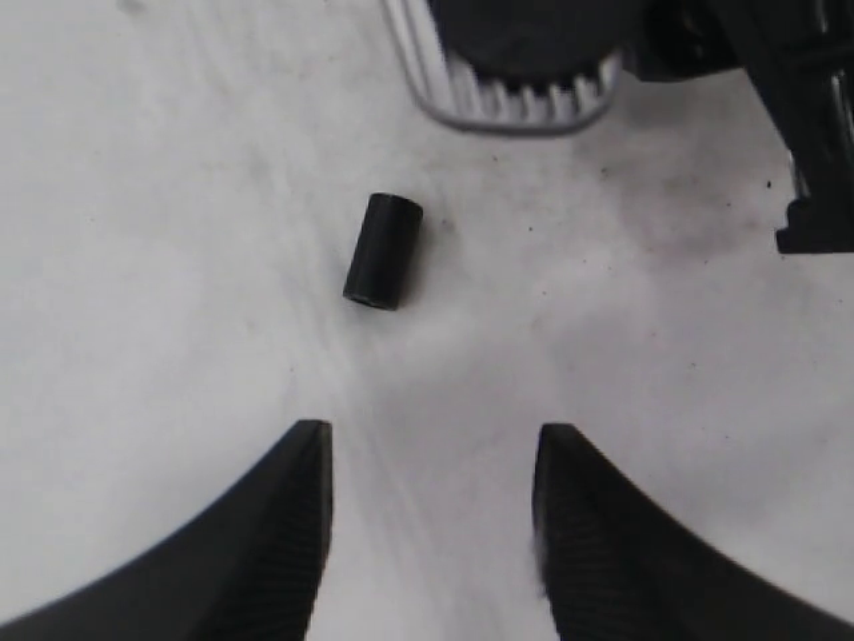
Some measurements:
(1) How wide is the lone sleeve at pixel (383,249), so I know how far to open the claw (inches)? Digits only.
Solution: 0.7
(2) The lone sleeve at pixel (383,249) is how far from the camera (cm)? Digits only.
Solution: 19.7
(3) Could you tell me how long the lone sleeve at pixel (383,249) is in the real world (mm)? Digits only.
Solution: 35
